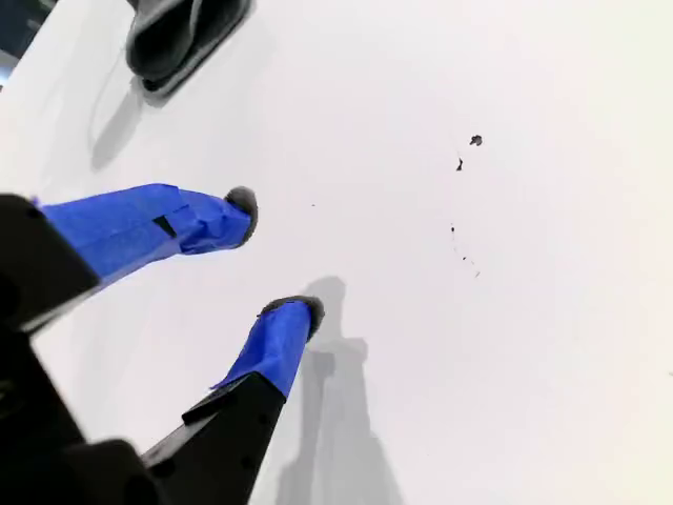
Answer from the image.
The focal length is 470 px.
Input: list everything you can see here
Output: Two gripper fingers, a white surface, a dark grey item at the top left, some small dark marks and a few shadows.
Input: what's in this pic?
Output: A black gripper with blue-taped fingers is held over a white surface with a few dark specks on it, and a dark grey item sits near the top left.
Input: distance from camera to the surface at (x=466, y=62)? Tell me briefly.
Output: Roughly 5.3 inches.
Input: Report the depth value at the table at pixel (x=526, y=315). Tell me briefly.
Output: Around 4.2 inches.
